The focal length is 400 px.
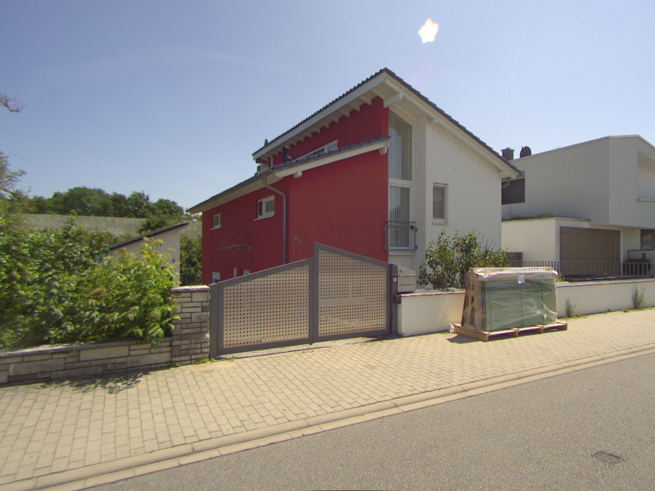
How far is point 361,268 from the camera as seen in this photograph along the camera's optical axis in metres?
6.92

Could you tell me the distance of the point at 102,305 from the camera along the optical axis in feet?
17.5

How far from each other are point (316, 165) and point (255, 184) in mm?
2243

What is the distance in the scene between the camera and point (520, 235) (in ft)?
62.4

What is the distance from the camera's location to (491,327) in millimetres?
7143

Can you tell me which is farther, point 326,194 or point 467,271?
point 326,194

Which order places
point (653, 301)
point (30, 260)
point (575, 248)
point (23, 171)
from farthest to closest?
point (575, 248) > point (653, 301) > point (23, 171) > point (30, 260)

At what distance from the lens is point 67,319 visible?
231 inches

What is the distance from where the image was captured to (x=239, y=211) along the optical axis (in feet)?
48.5

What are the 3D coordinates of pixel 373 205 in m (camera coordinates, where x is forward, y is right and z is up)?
(12.24, 1.42, 1.18)

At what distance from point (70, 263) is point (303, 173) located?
20.3ft

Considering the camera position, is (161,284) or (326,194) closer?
(161,284)

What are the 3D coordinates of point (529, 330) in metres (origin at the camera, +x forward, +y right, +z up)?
(7.50, 3.87, -1.57)

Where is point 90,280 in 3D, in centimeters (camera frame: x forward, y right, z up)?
(583, -329, -47)

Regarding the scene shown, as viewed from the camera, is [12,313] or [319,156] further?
[319,156]

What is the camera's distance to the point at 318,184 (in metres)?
11.3

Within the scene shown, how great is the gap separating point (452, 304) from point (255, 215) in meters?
7.72

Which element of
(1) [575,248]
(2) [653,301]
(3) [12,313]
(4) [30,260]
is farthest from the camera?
(1) [575,248]

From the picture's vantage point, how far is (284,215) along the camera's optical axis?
1097 centimetres

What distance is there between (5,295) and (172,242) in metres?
18.9

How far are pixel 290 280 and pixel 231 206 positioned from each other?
10026mm

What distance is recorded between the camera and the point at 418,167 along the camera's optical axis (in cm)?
1269

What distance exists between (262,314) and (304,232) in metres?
5.26
